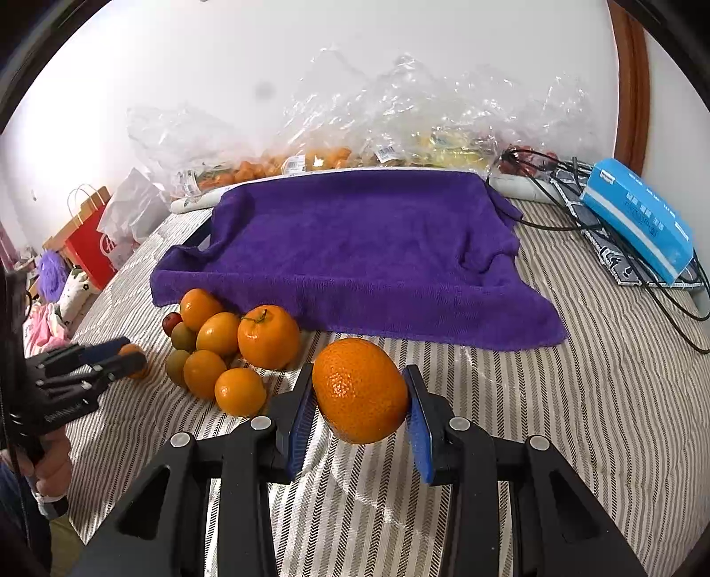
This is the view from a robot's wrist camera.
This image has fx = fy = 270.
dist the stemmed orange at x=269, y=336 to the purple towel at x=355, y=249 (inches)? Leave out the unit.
5.1
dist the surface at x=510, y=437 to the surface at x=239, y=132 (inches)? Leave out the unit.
23.3
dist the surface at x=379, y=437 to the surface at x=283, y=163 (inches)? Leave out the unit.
18.8
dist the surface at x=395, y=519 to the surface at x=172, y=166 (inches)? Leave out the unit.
22.7
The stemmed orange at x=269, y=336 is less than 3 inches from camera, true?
No
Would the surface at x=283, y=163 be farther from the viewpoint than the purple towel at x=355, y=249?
Yes
